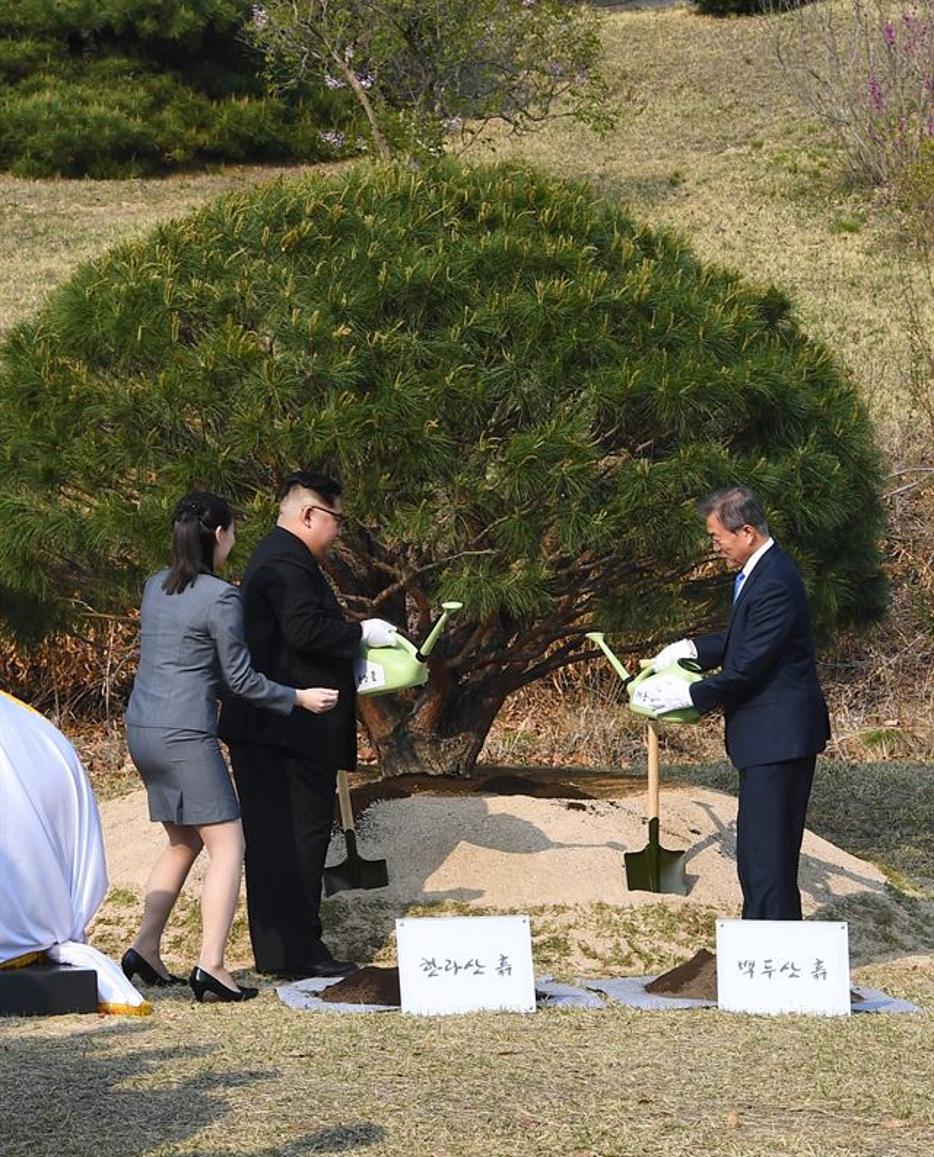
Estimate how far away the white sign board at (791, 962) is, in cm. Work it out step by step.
Edges: (716, 968), (850, 968)
Actual span ≈ 39.4 cm
Span in the image = 850 - 716 = 134 px
Focal length ≈ 3250 px
Depth = focal length * actual span / span in the image = 3250 * 39.4 / 134 = 955.6 cm
